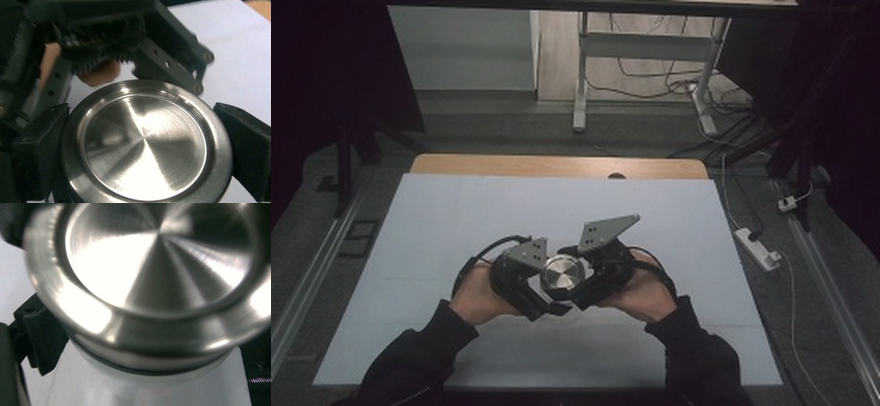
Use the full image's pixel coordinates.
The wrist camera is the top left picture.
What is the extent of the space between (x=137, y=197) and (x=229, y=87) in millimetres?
314

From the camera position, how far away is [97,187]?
0.066m

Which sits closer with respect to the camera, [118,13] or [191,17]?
[118,13]

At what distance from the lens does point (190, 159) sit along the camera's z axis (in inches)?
2.89

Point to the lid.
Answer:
(144, 146)

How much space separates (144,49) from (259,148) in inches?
2.98

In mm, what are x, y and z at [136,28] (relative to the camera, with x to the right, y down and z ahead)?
(1, -40, 109)

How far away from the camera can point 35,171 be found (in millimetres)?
61

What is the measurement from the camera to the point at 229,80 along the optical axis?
342 millimetres

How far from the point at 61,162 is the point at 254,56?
0.412m

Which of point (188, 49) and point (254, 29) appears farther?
point (254, 29)

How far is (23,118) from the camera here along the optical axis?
4.11 inches

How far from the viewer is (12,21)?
0.605 feet

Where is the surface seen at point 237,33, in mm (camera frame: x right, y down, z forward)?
(213, -143, 426)

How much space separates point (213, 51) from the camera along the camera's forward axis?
1.280ft

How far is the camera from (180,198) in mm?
67

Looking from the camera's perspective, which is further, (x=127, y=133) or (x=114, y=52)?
(x=114, y=52)

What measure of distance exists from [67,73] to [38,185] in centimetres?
6.2
